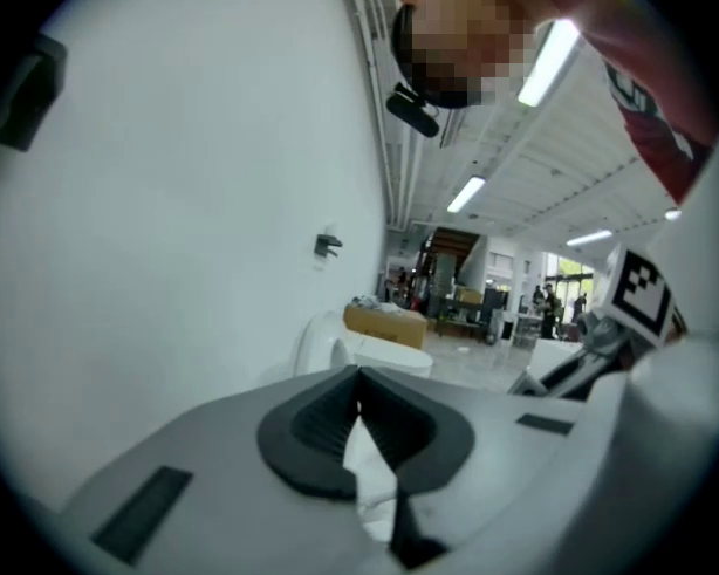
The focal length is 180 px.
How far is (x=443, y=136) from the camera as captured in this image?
1445 millimetres

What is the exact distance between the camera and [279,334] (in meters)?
0.684

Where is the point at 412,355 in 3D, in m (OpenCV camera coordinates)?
(0.364, 0.464, 1.139)

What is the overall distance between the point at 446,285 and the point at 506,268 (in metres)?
1.709

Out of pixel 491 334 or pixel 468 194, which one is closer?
pixel 468 194

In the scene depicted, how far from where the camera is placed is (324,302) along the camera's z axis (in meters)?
1.155

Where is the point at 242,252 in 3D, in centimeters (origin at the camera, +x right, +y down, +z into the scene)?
(-32.8, -9.9, 43.9)

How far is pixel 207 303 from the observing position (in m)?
0.351

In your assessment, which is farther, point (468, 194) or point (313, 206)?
point (468, 194)

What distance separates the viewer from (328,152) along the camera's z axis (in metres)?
0.773

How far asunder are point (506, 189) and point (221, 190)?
3.691m

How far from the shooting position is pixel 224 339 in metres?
0.410

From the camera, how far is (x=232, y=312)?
0.433 m

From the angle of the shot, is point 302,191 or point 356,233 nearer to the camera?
point 302,191

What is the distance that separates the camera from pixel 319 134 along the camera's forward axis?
640mm

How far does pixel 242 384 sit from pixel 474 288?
197.22 inches

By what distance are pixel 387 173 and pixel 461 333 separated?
3.765m

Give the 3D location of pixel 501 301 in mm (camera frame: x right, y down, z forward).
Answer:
(3595, 361, 3789)

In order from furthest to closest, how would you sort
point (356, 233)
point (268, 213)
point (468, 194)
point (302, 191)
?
1. point (468, 194)
2. point (356, 233)
3. point (302, 191)
4. point (268, 213)

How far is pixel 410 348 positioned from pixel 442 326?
10.466 ft

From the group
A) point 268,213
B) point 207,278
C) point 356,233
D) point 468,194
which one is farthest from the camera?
point 468,194

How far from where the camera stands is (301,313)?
0.860 meters

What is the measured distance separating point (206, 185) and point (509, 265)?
549.9 centimetres
